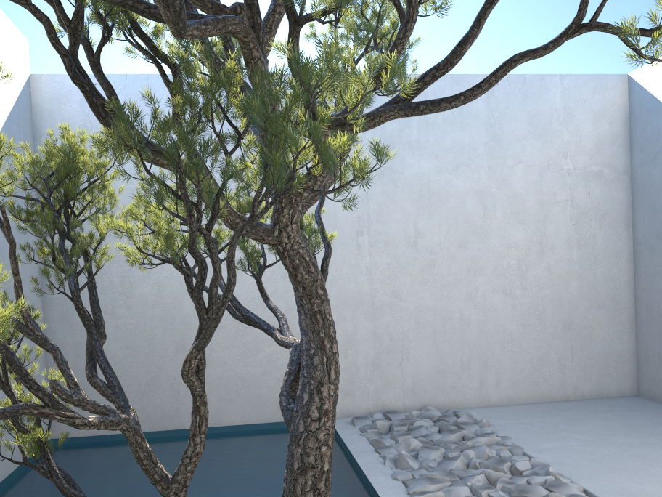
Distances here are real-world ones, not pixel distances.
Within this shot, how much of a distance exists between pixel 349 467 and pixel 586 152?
3375 mm

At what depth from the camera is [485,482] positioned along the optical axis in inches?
134

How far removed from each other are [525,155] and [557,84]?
663 millimetres

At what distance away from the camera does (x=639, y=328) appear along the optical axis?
548 cm

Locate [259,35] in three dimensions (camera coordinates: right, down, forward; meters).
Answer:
(-0.19, -0.56, 1.73)

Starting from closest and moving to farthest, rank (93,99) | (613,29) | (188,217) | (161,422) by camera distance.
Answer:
(613,29)
(188,217)
(93,99)
(161,422)

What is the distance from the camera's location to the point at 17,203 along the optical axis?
4409 mm

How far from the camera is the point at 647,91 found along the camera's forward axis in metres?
5.34

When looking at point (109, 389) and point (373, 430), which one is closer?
point (109, 389)

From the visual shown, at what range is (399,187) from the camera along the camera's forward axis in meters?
5.27

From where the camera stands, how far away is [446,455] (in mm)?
3921

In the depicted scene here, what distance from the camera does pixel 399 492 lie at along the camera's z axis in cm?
332

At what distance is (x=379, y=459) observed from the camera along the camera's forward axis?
3.92m

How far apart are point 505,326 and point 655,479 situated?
2.09 metres

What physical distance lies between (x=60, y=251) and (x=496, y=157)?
154 inches

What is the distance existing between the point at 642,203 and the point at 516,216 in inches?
41.6

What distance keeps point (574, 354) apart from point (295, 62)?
15.7 feet

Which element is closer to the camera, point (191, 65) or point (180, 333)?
point (191, 65)

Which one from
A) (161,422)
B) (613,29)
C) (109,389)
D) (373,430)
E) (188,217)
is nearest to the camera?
(613,29)

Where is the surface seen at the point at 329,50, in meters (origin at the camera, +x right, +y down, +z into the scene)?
(0.00, -0.39, 1.30)

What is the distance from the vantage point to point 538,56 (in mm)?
1490

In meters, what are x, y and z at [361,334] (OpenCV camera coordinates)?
(0.25, 0.70, 5.17)

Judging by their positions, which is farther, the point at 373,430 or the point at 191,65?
the point at 373,430
